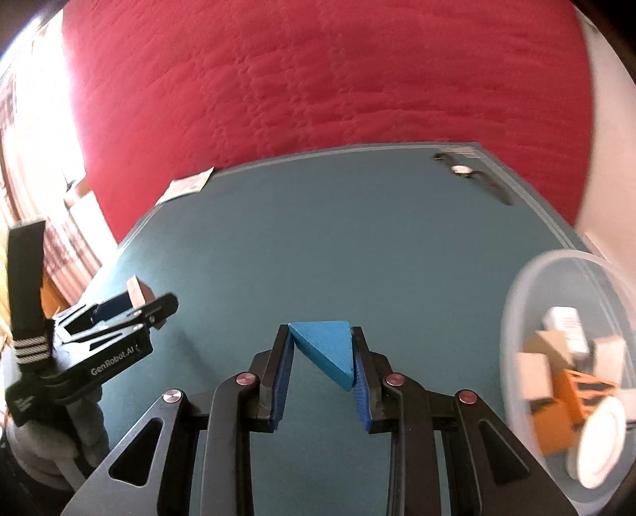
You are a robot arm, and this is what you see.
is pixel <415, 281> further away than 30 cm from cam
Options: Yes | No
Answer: No
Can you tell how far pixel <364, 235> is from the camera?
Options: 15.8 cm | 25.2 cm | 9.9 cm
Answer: 25.2 cm
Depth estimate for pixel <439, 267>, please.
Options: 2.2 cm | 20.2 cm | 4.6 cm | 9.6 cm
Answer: 20.2 cm
